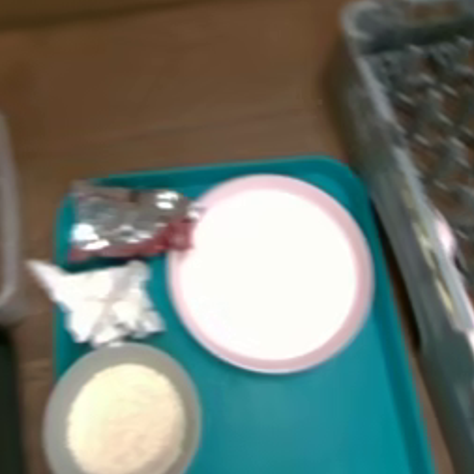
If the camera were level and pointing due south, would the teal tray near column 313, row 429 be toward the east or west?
west

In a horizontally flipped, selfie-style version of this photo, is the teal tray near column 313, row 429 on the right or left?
left

